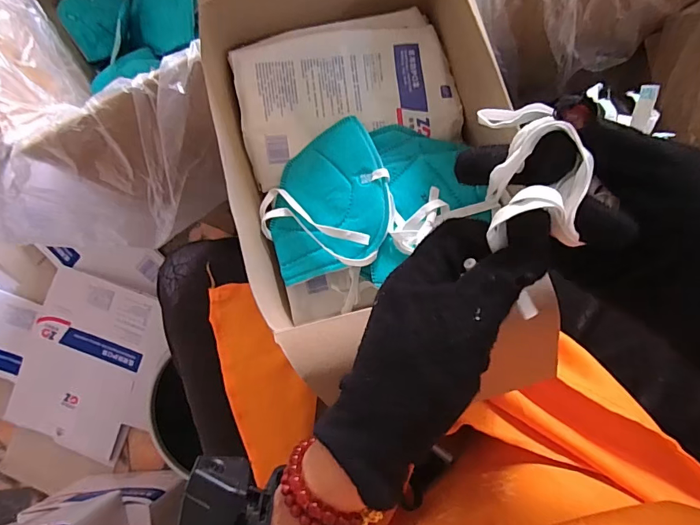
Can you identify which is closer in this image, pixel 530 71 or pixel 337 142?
pixel 337 142

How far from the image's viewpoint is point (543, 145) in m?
0.215

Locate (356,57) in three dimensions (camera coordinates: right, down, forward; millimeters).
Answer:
(6, -178, 373)

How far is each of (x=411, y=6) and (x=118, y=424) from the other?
3.192 ft

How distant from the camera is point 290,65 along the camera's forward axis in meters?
0.369

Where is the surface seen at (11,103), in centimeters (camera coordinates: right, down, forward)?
(-36.0, -17.0, 46.4)

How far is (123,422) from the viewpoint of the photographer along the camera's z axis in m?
0.937

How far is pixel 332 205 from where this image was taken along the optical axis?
1.126 ft

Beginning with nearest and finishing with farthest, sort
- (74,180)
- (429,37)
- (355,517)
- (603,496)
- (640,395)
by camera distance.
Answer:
(355,517) → (603,496) → (640,395) → (429,37) → (74,180)

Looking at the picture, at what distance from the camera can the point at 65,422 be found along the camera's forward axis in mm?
937

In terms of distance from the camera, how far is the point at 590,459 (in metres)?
0.313

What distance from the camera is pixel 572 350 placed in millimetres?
342

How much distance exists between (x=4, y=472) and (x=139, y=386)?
350mm

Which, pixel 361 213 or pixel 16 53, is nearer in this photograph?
pixel 361 213

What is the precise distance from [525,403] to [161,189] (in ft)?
1.410

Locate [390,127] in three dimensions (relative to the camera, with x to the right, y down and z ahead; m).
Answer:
(0.035, -0.117, 0.372)

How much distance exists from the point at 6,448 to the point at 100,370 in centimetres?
28.5

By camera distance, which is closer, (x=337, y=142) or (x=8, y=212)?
(x=337, y=142)

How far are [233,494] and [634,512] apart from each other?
0.211 meters

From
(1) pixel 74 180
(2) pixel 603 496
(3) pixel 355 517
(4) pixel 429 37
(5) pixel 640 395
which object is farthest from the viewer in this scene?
(1) pixel 74 180

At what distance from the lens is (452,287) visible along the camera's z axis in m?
0.212

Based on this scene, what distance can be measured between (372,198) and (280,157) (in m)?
0.096

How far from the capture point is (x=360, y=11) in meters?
0.384
